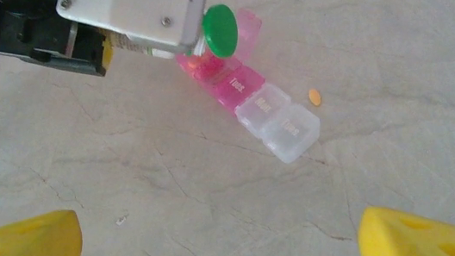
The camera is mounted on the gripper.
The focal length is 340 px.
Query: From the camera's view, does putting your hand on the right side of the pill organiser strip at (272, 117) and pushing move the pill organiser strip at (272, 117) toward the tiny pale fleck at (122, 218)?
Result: Yes.
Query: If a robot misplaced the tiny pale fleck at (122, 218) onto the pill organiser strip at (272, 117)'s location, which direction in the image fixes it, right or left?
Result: Left.
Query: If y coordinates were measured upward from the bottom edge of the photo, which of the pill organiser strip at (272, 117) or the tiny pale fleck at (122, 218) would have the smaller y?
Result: The tiny pale fleck.
